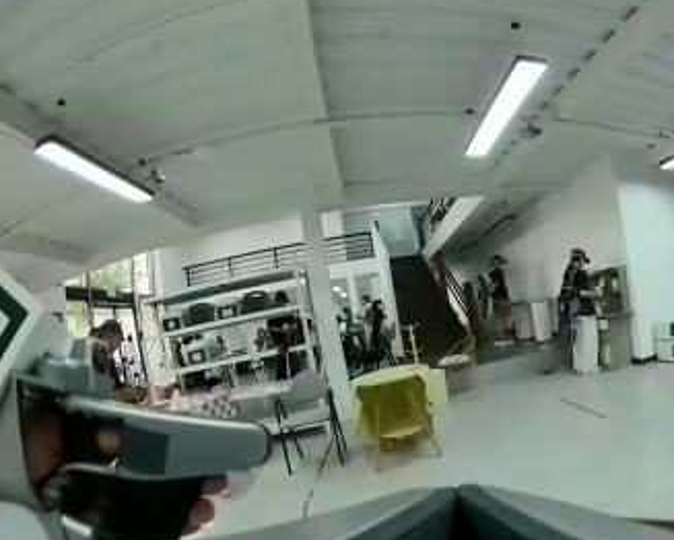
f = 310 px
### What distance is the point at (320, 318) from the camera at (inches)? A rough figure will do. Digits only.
155

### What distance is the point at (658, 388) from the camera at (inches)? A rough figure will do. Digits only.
68

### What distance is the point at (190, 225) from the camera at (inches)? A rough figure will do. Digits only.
168

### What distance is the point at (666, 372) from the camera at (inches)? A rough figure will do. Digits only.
77

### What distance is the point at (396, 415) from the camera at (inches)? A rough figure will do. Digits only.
91

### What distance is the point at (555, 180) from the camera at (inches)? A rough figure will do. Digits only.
159

